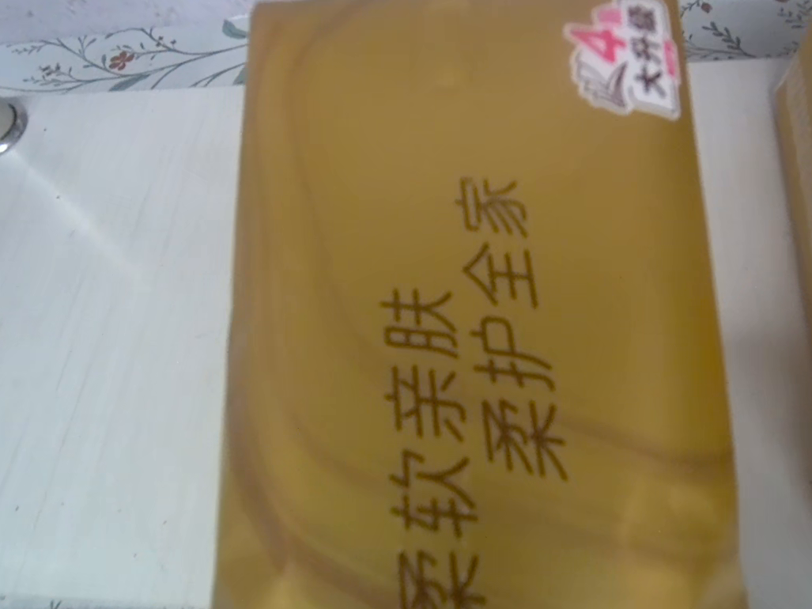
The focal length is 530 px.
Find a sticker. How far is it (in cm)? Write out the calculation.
Location: (625, 60)
Endpoints: (570, 69), (678, 50)
Span in pixels = sqrt((678 - 570)**2 + (69 - 50)**2) = 110 px
Actual span ~ 1.8 cm
Distance from the camera = focal length * actual span / span in pixels = 530 * 1.8 / 110 = 8.7 cm
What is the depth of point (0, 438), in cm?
18.7
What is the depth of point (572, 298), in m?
0.072
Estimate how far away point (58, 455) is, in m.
0.182
